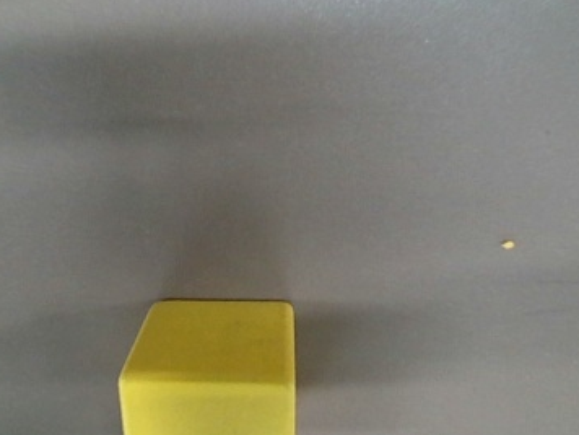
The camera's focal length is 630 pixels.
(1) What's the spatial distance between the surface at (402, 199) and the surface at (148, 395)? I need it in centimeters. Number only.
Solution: 10.0
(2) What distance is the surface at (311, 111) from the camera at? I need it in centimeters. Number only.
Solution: 19.9
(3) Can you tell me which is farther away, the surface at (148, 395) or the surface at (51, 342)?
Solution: surface at (51, 342)
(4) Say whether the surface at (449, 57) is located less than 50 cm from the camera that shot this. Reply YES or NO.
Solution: YES
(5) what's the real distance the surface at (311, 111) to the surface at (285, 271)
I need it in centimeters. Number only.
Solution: 5.5
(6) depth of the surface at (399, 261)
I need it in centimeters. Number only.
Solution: 21.5
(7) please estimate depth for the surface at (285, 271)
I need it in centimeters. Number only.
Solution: 21.7
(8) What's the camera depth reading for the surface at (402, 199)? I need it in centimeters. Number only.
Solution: 20.8
